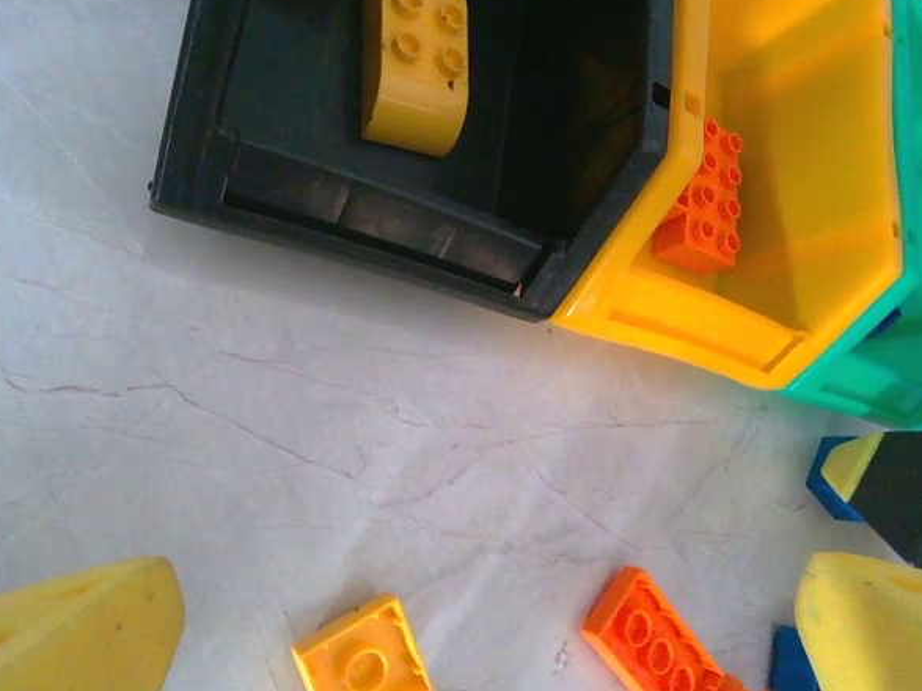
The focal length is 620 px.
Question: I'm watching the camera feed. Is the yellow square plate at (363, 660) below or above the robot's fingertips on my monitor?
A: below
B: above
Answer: A

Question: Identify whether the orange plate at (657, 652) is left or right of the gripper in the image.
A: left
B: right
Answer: B

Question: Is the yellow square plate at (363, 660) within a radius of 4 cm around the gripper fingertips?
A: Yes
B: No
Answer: B

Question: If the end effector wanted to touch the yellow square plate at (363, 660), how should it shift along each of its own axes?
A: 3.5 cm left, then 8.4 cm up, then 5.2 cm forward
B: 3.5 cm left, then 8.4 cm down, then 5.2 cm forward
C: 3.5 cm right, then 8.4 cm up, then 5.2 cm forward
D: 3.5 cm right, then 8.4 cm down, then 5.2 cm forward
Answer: B

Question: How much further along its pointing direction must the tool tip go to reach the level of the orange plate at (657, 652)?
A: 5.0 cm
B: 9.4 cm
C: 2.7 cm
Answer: B

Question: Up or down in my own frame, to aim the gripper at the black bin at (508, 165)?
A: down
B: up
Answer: B

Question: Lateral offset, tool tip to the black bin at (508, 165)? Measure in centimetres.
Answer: 0.9 cm right.

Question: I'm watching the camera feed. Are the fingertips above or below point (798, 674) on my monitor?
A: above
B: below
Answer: A

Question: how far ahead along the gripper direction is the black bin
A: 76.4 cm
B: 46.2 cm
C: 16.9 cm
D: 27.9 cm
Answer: C

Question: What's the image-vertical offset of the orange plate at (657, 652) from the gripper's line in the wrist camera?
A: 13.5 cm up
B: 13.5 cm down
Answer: B

